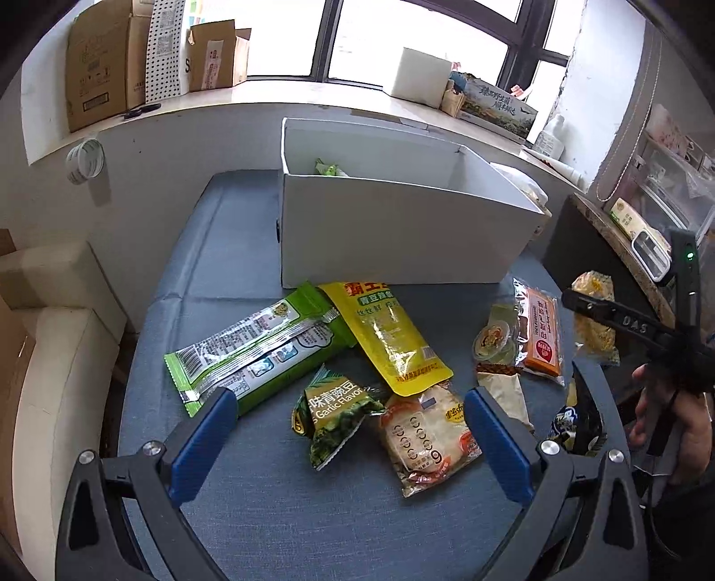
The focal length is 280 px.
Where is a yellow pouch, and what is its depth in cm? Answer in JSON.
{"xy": [388, 340], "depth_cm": 22.0}
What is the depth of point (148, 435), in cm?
15.0
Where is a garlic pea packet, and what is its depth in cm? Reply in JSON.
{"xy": [335, 416], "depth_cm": 16.0}
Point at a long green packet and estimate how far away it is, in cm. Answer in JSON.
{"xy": [259, 353], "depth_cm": 20.1}
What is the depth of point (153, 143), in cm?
32.7
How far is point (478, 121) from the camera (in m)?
0.64
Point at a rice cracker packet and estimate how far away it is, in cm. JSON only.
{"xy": [424, 438], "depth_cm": 17.8}
